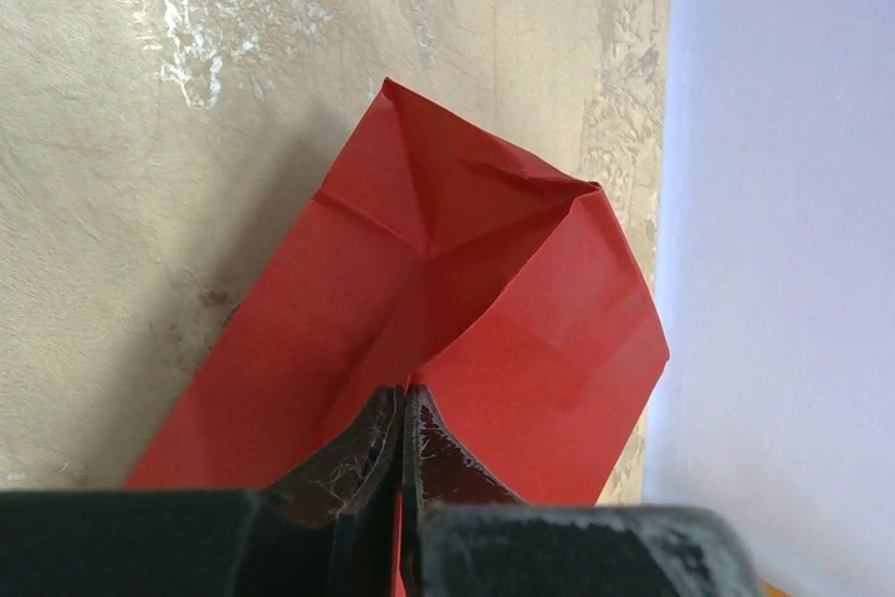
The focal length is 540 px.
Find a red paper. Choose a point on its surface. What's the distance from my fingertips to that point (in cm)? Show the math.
Where the fingertips would meet: pixel (404, 390), depth ~ 14.8 cm
Red paper: pixel (451, 280), depth ~ 19.7 cm
Ahead = object depth - fingertip depth = 19.7 - 14.8 = 4.9 cm
Right of the fingertips ~ 1.5 cm
Down from the fingertips ~ -3.3 cm
Distance = sqrt(ahead**2 + right**2 + down**2) = sqrt(4.9**2 + 1.5**2 + (-3.3)**2) = 6.1 cm
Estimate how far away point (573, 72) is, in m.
0.313
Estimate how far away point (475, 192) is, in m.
0.197
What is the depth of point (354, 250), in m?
0.209
